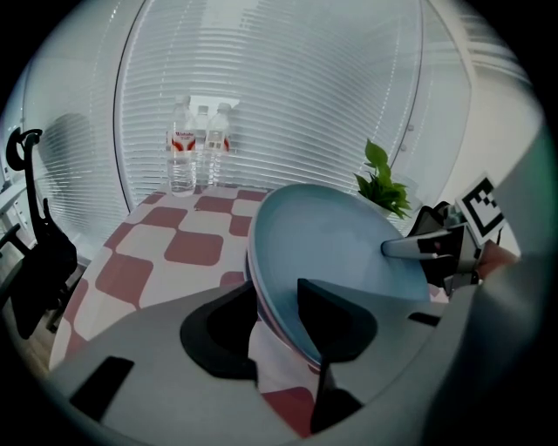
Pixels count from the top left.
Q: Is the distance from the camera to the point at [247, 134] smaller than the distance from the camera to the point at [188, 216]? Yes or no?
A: No.
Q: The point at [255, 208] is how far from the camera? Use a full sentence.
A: The point at [255, 208] appears at a camera distance of 12.4 inches.
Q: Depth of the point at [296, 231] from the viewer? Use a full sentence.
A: The camera is separated from the point at [296, 231] by 5.8 inches.
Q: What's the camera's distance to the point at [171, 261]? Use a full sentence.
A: The range from the camera to the point at [171, 261] is 5.8 inches.
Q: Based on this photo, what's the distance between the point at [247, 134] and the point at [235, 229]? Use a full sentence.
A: As the crow flies, the point at [247, 134] to the point at [235, 229] is 11.2 inches.
